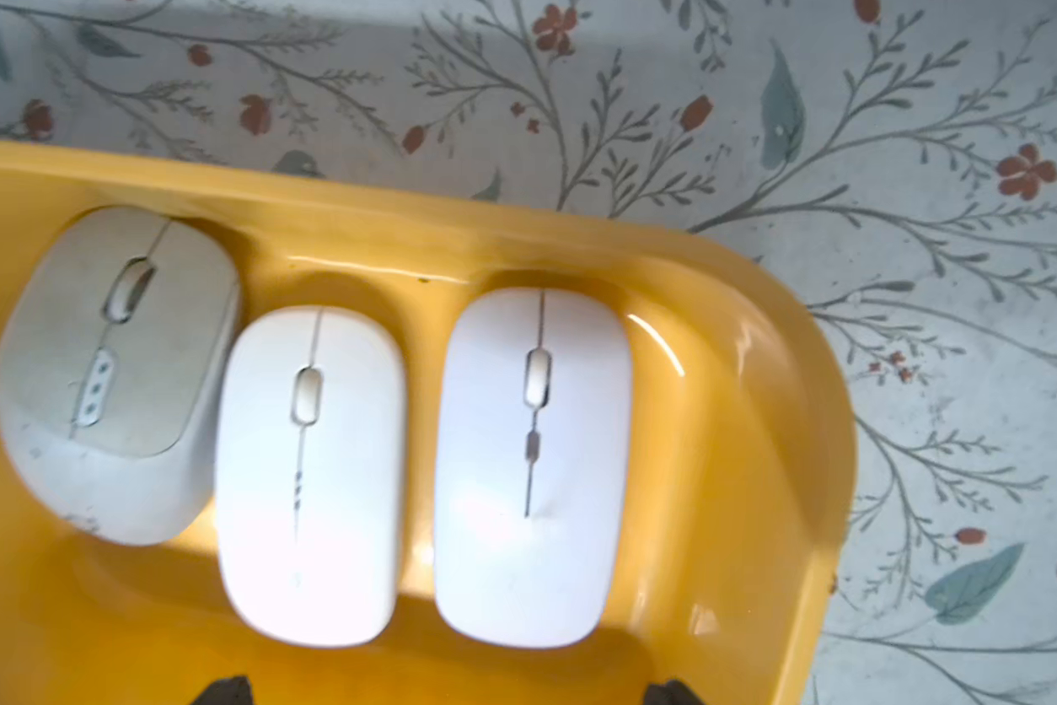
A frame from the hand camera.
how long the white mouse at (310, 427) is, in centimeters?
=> 10.3 cm
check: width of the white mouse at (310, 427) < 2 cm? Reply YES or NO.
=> NO
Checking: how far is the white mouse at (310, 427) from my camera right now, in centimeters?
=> 17.1 cm
